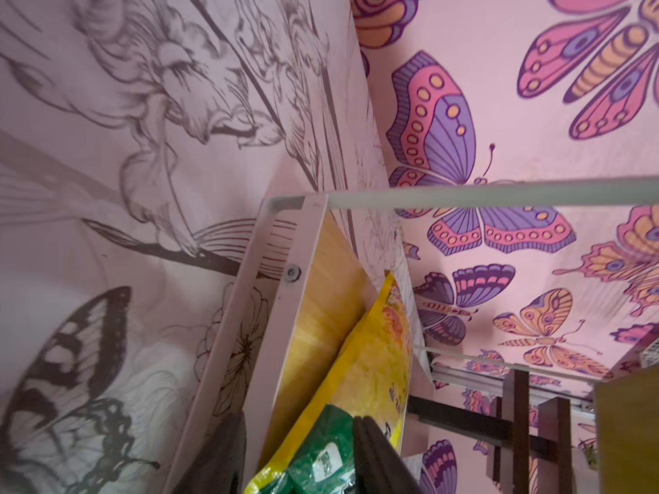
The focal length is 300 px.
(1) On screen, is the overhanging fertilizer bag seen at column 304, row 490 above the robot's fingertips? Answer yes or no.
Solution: no
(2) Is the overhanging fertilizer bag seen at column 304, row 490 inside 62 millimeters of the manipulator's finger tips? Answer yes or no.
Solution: yes
